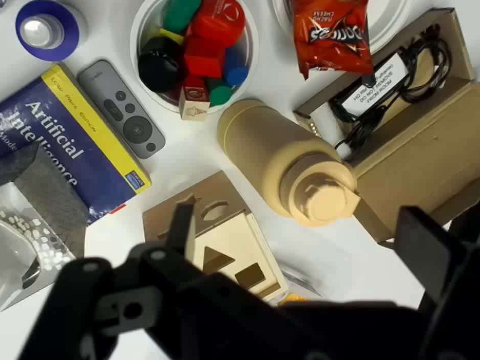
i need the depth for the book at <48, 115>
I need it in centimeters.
It's 44.1 cm away.
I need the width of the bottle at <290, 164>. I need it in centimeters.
8.2 cm
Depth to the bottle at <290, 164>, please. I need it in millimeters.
Roughly 362 mm from the viewpoint.
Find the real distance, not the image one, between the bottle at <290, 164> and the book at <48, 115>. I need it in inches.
My estimate is 11.3 in.
